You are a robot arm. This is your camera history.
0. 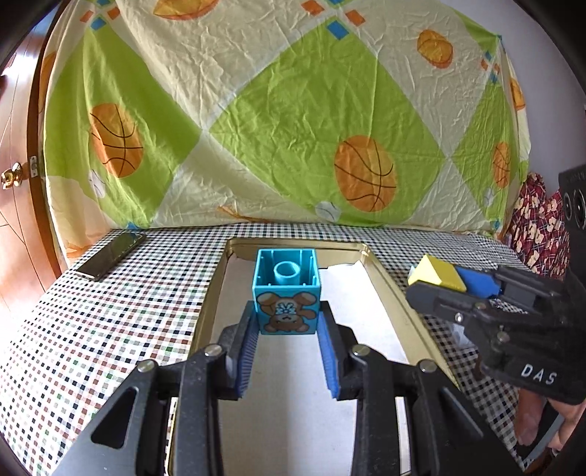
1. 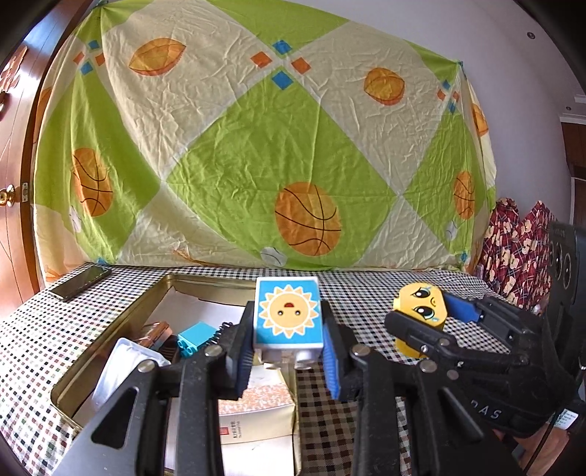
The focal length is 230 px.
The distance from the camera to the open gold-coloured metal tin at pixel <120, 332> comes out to 18.0 centimeters.
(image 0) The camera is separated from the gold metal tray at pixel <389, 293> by 23.3 centimeters.
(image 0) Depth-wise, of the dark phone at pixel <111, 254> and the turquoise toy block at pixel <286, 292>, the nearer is the turquoise toy block.
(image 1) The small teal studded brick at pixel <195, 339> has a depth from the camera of 20.3 centimeters.
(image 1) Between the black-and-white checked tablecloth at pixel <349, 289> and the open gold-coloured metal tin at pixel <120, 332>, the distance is 41.6 centimeters.
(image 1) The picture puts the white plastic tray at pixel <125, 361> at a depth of 12.6 centimeters.
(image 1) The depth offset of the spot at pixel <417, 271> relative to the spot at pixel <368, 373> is 52.3 centimeters.
